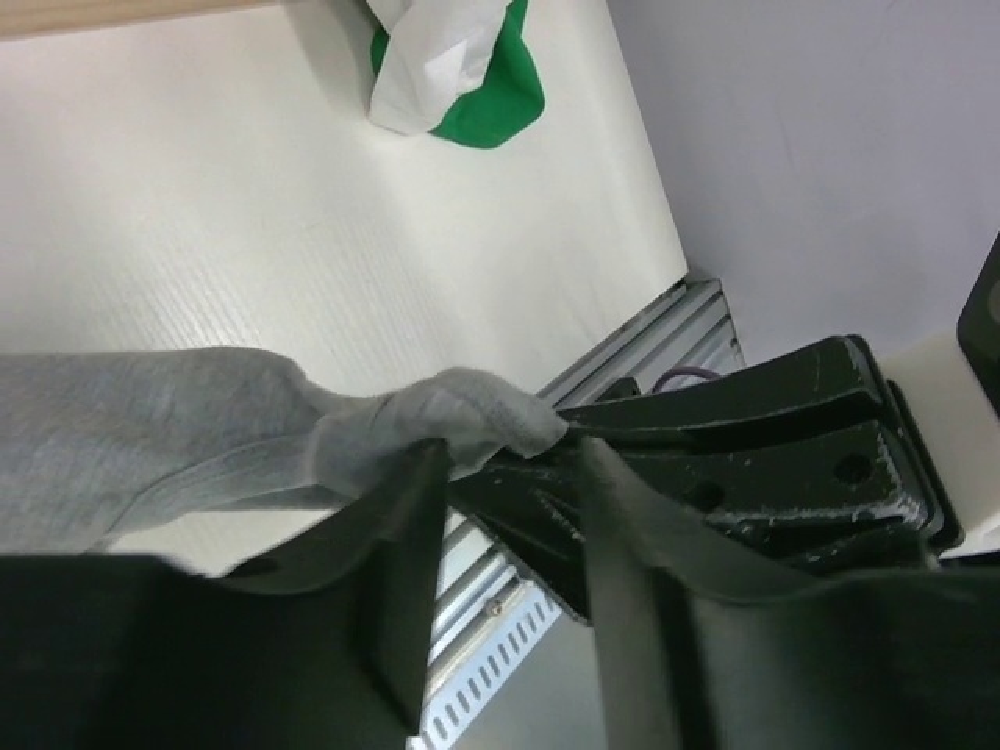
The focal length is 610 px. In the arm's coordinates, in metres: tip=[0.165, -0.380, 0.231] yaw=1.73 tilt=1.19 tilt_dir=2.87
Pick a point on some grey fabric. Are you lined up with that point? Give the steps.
Grey fabric: at (292, 453)
Where the gripper would land if lowered straight down: (486, 454)
Offset right in the picture: about -0.034 m
Offset up in the picture: about -0.001 m
Picture right, in the arm's axes = (cos(yaw), sin(yaw)) = (cos(1.73), sin(1.73)) = (-0.159, 0.987)
Picture up, in the arm's axes = (-sin(yaw), cos(yaw)) = (-0.987, -0.159)
Move = offset right * picture right + offset up * picture up = -0.034 * (-0.159, 0.987) + (-0.001) * (-0.987, -0.159) = (0.006, -0.033) m
New position = tip + move = (0.165, -0.380) + (0.006, -0.033) = (0.171, -0.413) m
Length of the move = sqrt(0.006^2 + (-0.033)^2) = 0.034 m
Lined up (within 0.02 m)? 0.034 >= 0.02, so no
